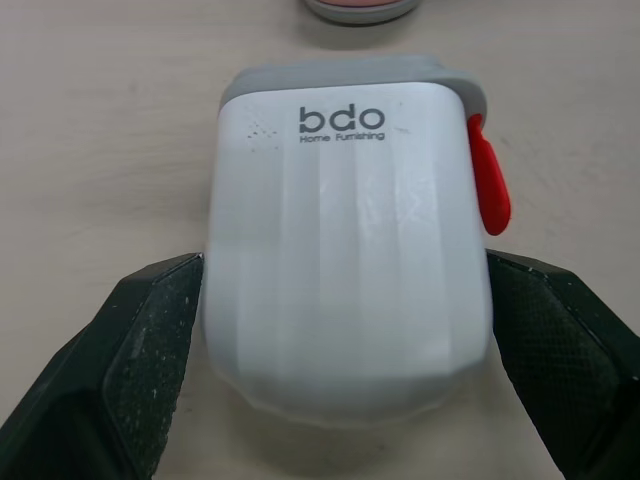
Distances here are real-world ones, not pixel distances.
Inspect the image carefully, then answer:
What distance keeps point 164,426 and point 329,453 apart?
3.9cm

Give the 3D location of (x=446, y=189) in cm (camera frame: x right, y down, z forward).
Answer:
(2.6, -1.1, 8.4)

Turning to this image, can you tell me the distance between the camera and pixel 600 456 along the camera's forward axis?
0.200 ft

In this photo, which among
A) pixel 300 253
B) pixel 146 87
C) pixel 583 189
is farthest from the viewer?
pixel 146 87

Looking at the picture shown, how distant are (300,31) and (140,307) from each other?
5.70 inches

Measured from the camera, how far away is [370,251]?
0.077m

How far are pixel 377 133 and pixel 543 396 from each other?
0.063m

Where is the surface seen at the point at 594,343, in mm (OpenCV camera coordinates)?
(42, 16, 61)

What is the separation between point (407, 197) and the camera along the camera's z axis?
8.2 centimetres

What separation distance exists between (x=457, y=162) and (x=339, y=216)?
0.099 feet

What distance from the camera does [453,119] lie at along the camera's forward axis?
3.64 inches

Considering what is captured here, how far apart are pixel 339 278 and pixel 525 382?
0.044 meters

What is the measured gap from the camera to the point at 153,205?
0.138 meters

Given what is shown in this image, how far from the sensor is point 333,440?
0.302ft

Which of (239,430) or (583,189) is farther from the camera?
(583,189)

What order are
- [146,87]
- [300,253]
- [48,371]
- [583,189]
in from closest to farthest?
1. [48,371]
2. [300,253]
3. [583,189]
4. [146,87]

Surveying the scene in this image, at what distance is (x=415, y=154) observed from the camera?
86 mm

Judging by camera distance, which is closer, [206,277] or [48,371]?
[48,371]

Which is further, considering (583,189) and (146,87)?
(146,87)

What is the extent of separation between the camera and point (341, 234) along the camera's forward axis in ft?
0.259

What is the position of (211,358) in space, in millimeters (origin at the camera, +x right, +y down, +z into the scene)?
(-22, 24, 78)

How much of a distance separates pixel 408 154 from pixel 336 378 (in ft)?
0.161

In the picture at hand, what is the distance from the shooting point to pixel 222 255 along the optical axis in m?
0.083
